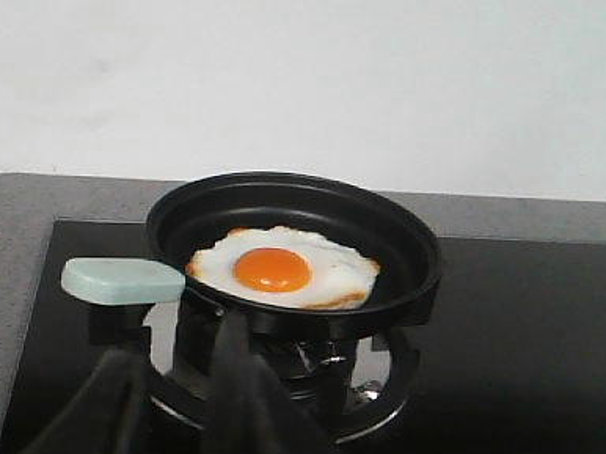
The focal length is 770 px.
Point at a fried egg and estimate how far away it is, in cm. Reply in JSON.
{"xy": [289, 267], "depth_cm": 42.2}
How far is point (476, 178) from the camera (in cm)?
73.6
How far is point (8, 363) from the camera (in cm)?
45.1
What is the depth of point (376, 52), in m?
0.667
